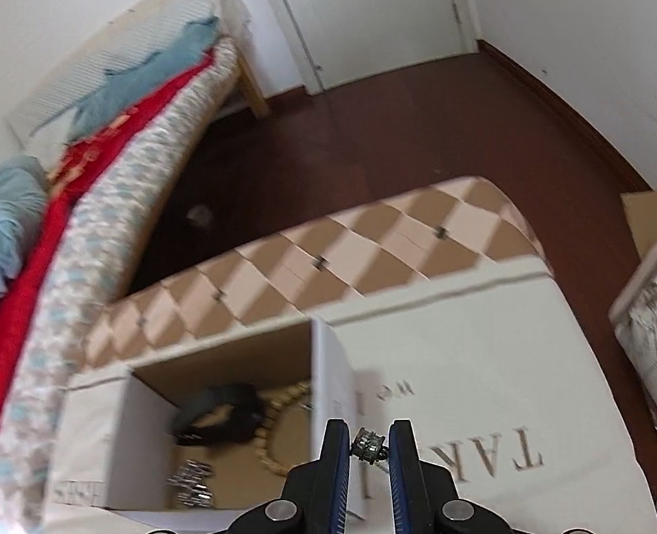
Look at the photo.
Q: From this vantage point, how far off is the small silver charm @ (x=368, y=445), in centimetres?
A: 11.8 centimetres
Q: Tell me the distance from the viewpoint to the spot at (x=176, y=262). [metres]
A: 1.412 metres
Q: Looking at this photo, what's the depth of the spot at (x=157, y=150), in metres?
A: 0.968 metres
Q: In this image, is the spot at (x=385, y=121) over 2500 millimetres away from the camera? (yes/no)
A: no
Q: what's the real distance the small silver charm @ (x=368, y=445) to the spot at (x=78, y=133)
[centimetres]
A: 215.1 centimetres
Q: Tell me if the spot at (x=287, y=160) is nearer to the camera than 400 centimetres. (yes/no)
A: yes
